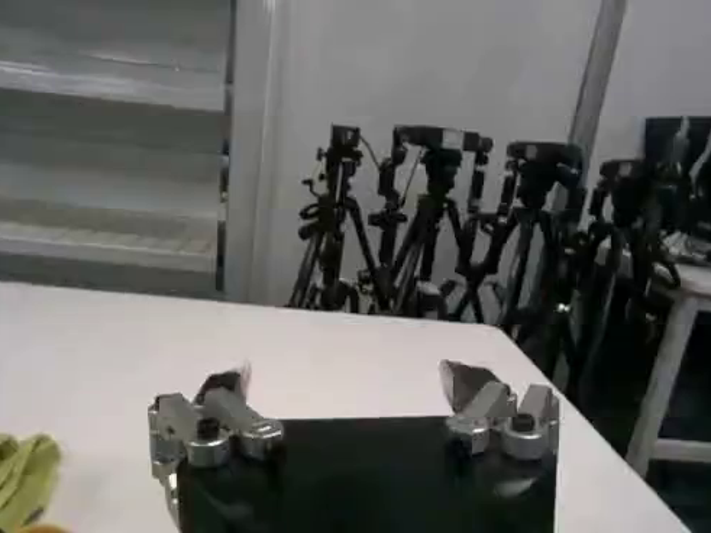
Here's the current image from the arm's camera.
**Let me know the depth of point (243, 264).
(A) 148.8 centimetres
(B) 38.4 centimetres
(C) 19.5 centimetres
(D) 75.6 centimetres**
A

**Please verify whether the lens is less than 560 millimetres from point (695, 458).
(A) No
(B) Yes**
A

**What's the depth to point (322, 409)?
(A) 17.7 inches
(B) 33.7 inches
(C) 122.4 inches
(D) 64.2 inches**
A

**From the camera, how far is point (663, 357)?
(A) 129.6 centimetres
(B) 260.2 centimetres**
A

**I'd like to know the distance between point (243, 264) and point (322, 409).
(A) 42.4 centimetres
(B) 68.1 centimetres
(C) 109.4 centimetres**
C

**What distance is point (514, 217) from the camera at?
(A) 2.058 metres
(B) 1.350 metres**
B

